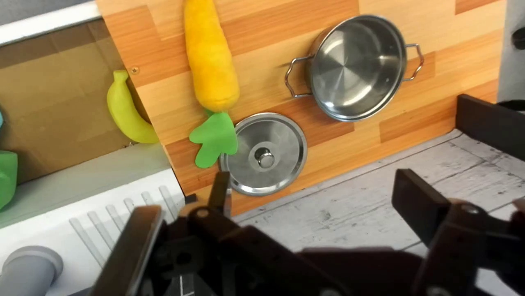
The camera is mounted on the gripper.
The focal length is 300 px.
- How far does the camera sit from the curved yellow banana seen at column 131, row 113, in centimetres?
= 35.1
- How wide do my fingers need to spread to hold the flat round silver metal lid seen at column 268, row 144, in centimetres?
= 7.5
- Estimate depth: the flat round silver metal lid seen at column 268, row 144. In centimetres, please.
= 32.0
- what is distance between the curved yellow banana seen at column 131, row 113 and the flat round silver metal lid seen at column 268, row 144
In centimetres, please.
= 16.6
